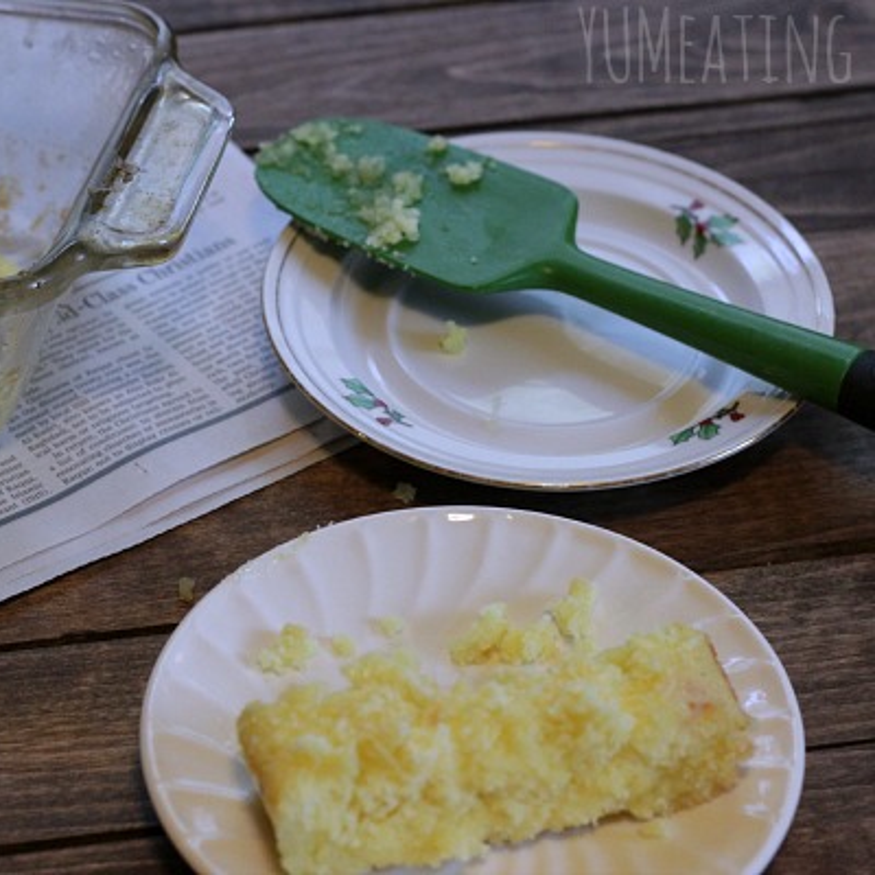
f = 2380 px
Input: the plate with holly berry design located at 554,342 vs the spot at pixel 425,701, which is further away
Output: The plate with holly berry design located at 554,342
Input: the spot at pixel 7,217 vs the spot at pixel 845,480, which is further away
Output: The spot at pixel 7,217
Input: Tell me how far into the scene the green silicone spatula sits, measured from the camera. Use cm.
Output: 69.6 centimeters
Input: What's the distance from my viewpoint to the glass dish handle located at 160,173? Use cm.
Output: 65.5 centimeters
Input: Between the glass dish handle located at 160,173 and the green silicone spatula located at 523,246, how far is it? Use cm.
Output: 11.4 centimeters
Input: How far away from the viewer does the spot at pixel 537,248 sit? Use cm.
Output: 69.4 centimeters
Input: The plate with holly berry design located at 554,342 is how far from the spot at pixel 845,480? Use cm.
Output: 9.5 centimeters
